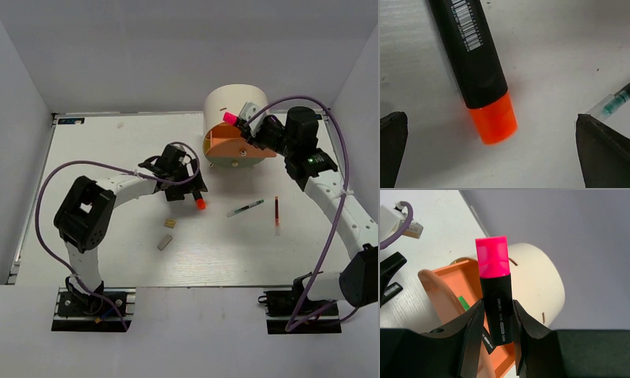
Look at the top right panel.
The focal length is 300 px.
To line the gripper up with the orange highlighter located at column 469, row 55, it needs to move 11 millimeters to the left.
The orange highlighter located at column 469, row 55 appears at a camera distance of 159 millimeters.
